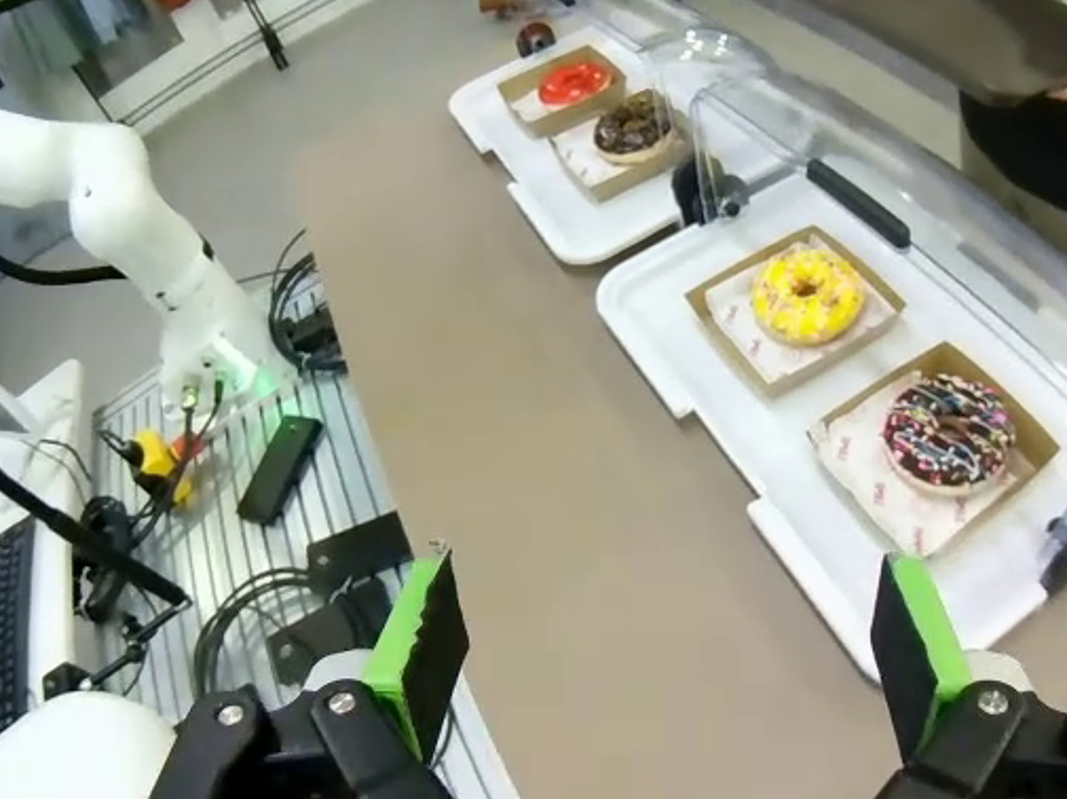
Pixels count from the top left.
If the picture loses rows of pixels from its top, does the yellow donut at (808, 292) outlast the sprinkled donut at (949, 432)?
no
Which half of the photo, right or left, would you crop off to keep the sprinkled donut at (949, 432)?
left
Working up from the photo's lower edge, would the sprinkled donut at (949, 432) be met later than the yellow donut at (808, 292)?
no
